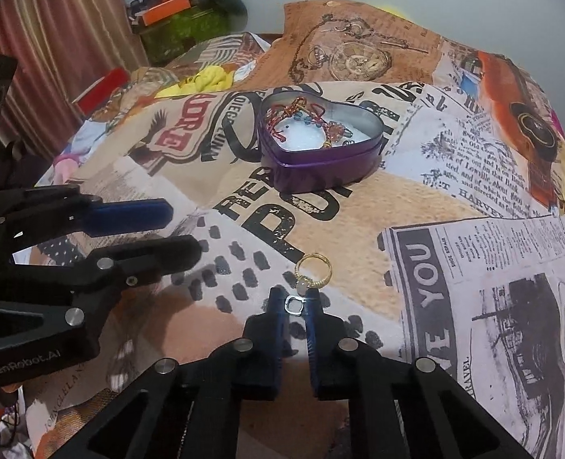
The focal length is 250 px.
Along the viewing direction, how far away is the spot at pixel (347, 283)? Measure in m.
About 0.130 m
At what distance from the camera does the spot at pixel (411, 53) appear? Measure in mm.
About 361 mm
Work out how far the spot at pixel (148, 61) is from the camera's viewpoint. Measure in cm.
About 128.2 cm
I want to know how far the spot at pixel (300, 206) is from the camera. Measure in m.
About 0.162 m
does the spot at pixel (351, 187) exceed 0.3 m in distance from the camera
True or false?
False
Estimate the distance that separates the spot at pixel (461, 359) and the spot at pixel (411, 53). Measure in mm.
About 527 mm
